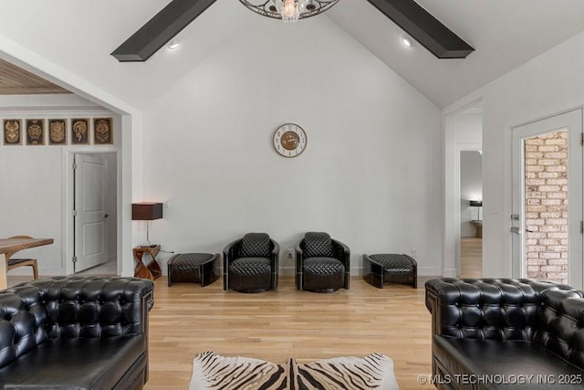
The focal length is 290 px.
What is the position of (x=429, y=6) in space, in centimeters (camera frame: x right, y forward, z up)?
(159, 333, 218)

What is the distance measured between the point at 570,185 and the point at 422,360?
2.08m

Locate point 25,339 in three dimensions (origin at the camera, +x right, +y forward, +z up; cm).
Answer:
(-156, 169, -84)

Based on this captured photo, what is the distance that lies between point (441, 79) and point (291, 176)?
8.92ft

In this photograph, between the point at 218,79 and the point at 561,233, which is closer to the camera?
the point at 561,233

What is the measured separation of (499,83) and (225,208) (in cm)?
427

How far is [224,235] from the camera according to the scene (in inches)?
197

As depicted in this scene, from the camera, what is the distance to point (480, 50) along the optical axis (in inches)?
132

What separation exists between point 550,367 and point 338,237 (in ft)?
11.5

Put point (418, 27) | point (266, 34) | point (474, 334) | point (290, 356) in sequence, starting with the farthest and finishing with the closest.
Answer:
point (266, 34), point (418, 27), point (290, 356), point (474, 334)

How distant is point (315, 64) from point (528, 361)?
472cm

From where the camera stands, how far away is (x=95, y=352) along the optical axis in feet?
5.50

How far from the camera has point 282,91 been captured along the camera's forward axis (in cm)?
498

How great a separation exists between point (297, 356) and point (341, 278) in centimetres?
176

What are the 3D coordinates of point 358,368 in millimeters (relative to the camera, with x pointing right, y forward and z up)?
(529, 2305, -1387)

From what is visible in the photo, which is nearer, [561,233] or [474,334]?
[474,334]

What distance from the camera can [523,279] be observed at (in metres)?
2.11

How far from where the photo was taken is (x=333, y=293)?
4.11 m

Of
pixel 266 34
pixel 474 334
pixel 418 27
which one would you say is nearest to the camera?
pixel 474 334

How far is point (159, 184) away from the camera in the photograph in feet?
16.5

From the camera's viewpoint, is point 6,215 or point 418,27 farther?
point 6,215

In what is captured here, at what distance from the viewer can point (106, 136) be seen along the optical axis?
504cm

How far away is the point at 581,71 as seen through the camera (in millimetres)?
2471
